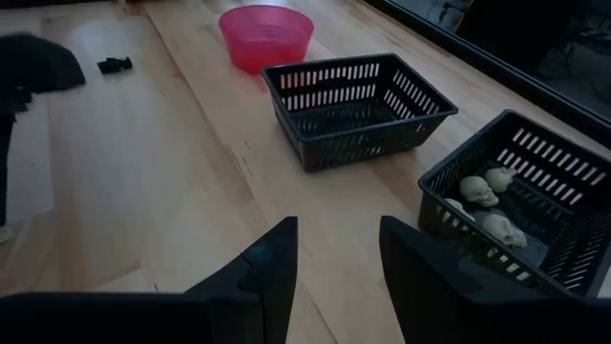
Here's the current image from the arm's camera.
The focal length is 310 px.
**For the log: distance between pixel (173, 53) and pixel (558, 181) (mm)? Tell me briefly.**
The distance of pixel (173, 53) from pixel (558, 181) is about 450 millimeters.

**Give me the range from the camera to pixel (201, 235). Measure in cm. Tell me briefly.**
Measured from the camera, pixel (201, 235) is 23 centimeters away.

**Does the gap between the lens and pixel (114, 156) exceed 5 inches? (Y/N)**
Y.

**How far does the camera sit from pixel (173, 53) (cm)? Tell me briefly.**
Along the camera's viewing axis, pixel (173, 53) is 40 centimeters out.

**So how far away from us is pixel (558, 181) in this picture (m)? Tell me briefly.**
Pixel (558, 181) has a depth from the camera of 0.27 meters.

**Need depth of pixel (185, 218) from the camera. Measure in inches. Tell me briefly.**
The range from the camera to pixel (185, 218) is 9 inches.

